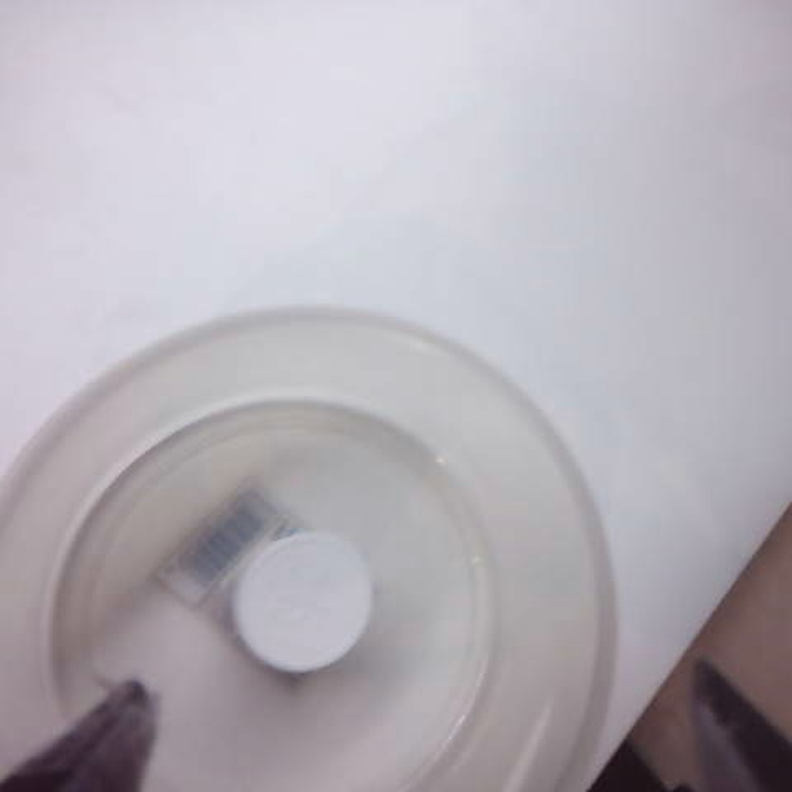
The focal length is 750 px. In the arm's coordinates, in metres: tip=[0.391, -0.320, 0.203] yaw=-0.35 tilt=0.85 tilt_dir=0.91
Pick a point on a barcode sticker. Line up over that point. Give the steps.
Barcode sticker: at (212, 555)
Where the gripper would land: (316, 660)
Gap right in the picture ≈ -0.026 m
Gap up in the picture ≈ 0.029 m
Picture right, in the arm's axes = (cos(yaw), sin(yaw)) = (cos(-0.35), sin(-0.35)) = (0.939, -0.343)
Picture up, in the arm's axes = (-sin(yaw), cos(yaw)) = (0.343, 0.939)
Move = gap right × picture right + gap up × picture up = -0.026 × (0.939, -0.343) + 0.029 × (0.343, 0.939) = (-0.014, 0.036) m
Goal = tip + move = (0.391, -0.320) + (-0.014, 0.036) = (0.377, -0.284) m
Distance to move = √((-0.014)² + 0.036²) = 0.039 m
Lined up before moving (within 0.02 m)? 0.039 ≥ 0.02, so no
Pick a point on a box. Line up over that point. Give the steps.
Box: at (575, 545)
Where the gripper would land: (316, 660)
Gap right in the picture ≈ 0.103 m
Gap up in the picture ≈ 0.040 m
Picture right, in the arm's axes = (cos(yaw), sin(yaw)) = (cos(-0.35), sin(-0.35)) = (0.939, -0.343)
Picture up, in the arm's axes = (-sin(yaw), cos(yaw)) = (0.343, 0.939)
Move = gap right × picture right + gap up × picture up = 0.103 × (0.939, -0.343) + 0.040 × (0.343, 0.939) = (0.110, 0.002) m
Goal = tip + move = (0.391, -0.320) + (0.110, 0.002) = (0.501, -0.318) m
Distance to move = √(0.110² + 0.002²) = 0.110 m
Lined up before moving (within 0.02 m)? 0.110 ≥ 0.02, so no
